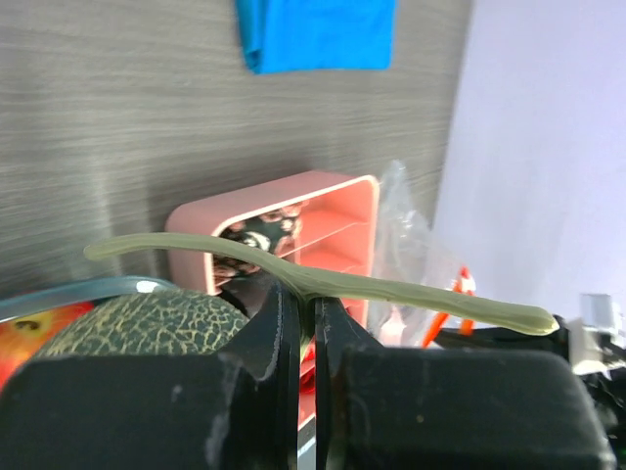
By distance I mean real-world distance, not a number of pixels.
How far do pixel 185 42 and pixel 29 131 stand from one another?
0.451ft

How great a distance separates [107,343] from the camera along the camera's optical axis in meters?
0.148

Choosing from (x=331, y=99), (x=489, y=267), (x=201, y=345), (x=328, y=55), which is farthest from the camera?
(x=489, y=267)

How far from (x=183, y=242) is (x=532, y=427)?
0.408 feet

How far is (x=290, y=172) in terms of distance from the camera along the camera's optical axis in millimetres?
454

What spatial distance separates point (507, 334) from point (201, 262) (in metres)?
0.327

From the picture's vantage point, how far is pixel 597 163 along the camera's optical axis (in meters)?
0.660

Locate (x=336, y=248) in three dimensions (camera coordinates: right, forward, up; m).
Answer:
(0.031, 0.513, -0.015)

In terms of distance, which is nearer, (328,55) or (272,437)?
(272,437)

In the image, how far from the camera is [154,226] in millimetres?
344

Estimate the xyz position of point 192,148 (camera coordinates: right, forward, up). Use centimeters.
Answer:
(-11.1, 35.0, 8.1)

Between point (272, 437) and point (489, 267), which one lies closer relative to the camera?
point (272, 437)

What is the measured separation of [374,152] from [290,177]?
0.190m

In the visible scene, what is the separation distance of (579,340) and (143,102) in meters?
0.443

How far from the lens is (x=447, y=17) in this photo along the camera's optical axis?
0.621m

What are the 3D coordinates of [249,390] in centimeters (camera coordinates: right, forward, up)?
(-0.8, 4.5, -1.8)

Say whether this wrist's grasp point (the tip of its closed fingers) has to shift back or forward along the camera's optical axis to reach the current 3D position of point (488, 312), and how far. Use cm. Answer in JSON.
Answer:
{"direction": "back", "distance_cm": 4.4}

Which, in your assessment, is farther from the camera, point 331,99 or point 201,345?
point 331,99

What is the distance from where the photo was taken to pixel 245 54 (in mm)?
356

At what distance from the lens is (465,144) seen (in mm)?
795

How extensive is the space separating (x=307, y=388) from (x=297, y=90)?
37.0 cm

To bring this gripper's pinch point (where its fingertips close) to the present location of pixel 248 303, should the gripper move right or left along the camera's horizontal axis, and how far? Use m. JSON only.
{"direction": "left", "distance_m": 0.054}

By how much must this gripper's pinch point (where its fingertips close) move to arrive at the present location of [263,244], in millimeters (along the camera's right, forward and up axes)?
(-39, 178, 12)

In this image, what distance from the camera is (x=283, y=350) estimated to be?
79mm

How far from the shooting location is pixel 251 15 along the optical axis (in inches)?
13.19

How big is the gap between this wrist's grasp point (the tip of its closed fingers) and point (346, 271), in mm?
343

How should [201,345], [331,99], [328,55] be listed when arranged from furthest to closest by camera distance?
[331,99]
[328,55]
[201,345]
